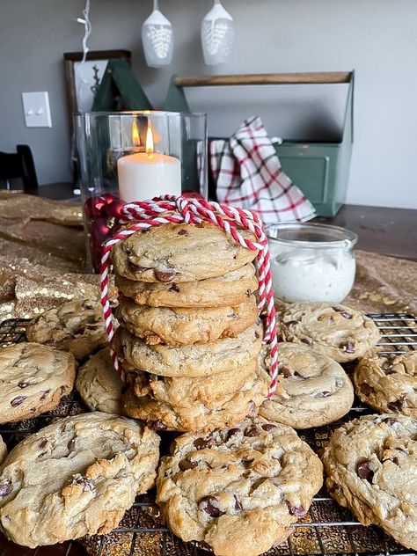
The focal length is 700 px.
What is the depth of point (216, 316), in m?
0.48
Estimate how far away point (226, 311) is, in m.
0.48
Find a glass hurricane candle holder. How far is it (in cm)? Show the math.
Position in the image: (135, 164)
Opposite edges: (83, 202), (204, 114)
Span in pixels = √((204 - 83)² + (202 - 114)²) = 150 px
Actual span ≈ 14.7 cm
Distance from the camera = focal length · actual span / span in pixels = 700 · 14.7 / 150 = 68.6 cm
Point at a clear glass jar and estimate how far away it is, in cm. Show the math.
Position in the image: (311, 261)
Opposite edges: (269, 248), (354, 274)
Span in pixels = √((354 - 269)² + (274 - 248)²) = 89 px
Actual span ≈ 8.5 cm
Distance from the camera = focal length · actual span / span in pixels = 700 · 8.5 / 89 = 66.9 cm
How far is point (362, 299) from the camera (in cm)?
72.7
